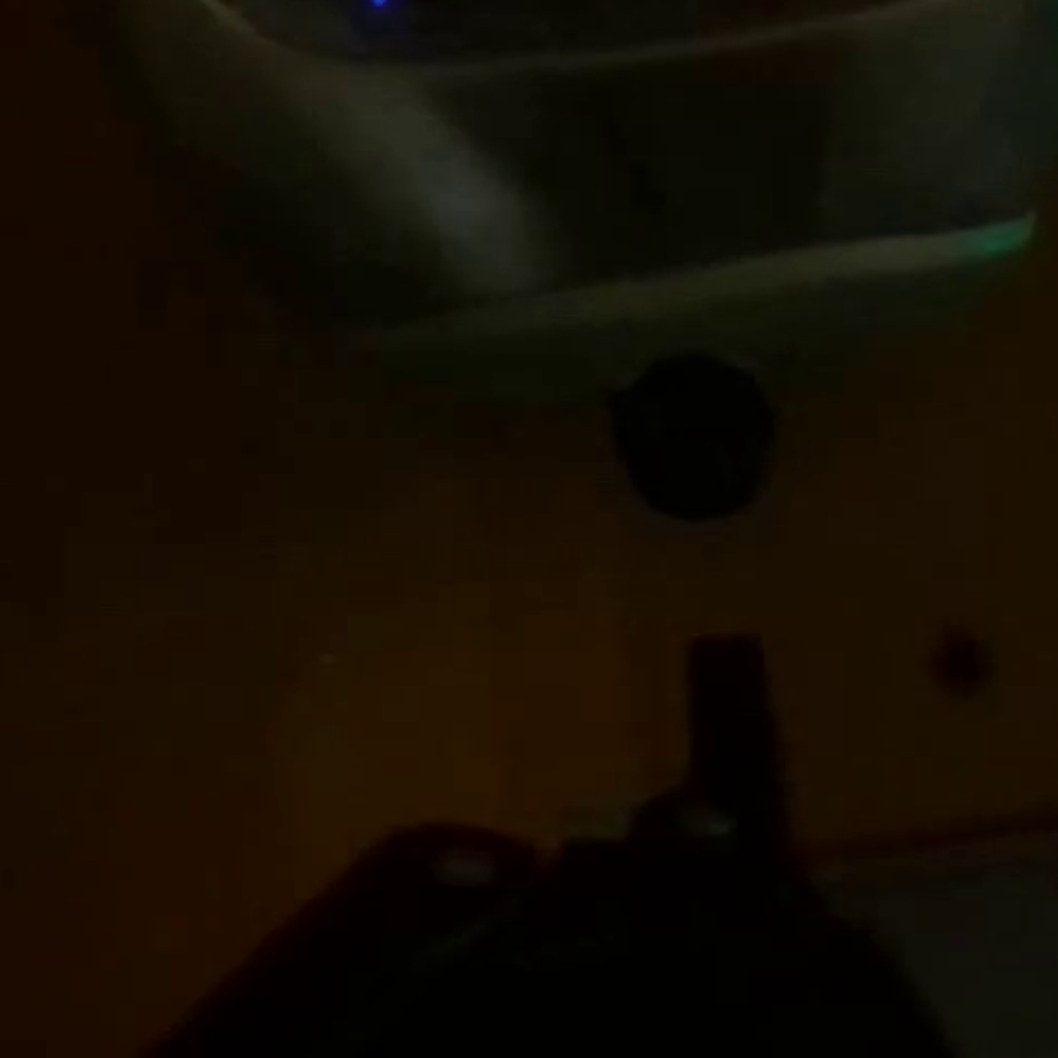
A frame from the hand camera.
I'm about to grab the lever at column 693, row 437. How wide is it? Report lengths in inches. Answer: I'd put it at 0.8 in.
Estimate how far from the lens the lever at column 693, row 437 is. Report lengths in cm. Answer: 20.8 cm.
